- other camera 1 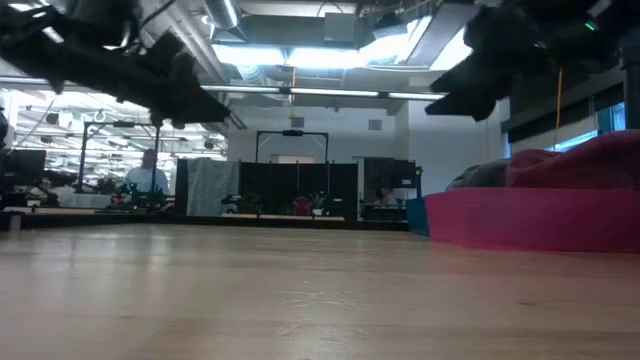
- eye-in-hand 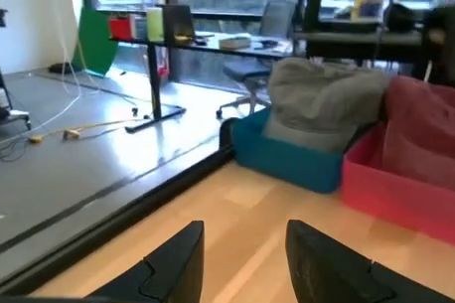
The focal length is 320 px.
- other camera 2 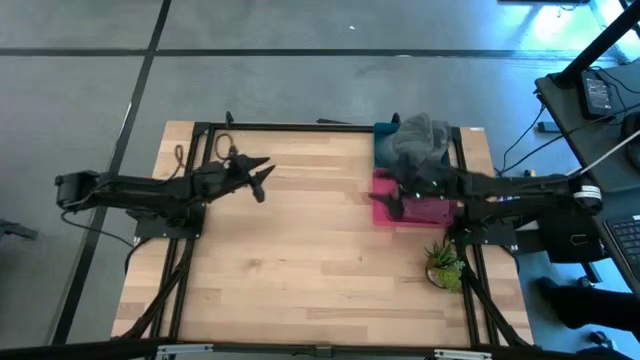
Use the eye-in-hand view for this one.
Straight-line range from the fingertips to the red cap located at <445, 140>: 0.43 meters.
